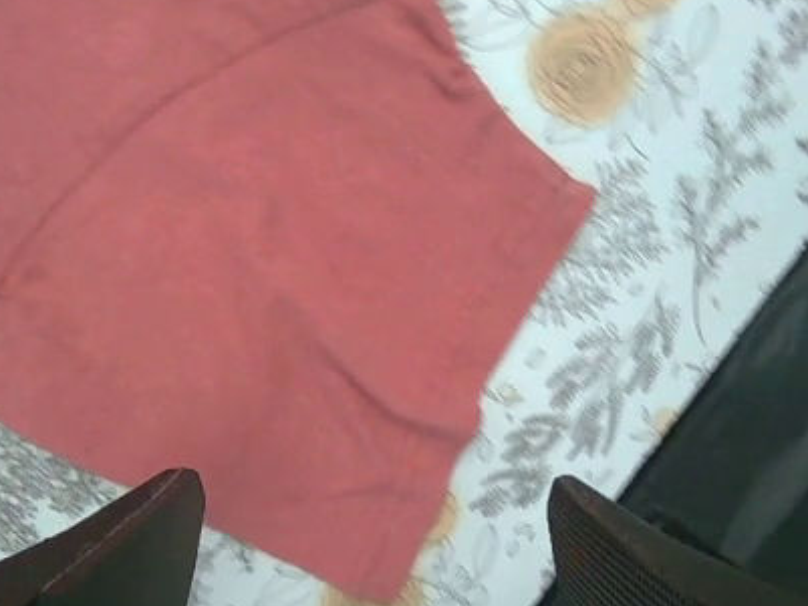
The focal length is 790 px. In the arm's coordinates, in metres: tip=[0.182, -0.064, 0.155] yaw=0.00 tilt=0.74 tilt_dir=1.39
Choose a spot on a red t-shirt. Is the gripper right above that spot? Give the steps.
Red t-shirt: pixel (160, 182)
Going straight down, the gripper lands at: (310, 388)
Gap right in the image ≈ -0.051 m
Gap up in the image ≈ 0.072 m
Image right, in the arm's axes = (cos(yaw), sin(yaw)) = (cos(0.00), sin(0.00)) = (1.000, 0.000)
Image up, in the arm's axes = (-sin(yaw), cos(yaw)) = (0.000, 1.000)
Move = gap right × image right + gap up × image up = -0.051 × (1.000, 0.000) + 0.072 × (0.000, 1.000) = (-0.051, 0.072) m
Target = tip + move = (0.182, -0.064) + (-0.051, 0.072) = (0.131, 0.008) m
Length of the move = √((-0.051)² + 0.072²) = 0.088 m
Lined up (within 0.02 m)? 0.088 ≥ 0.02, so no
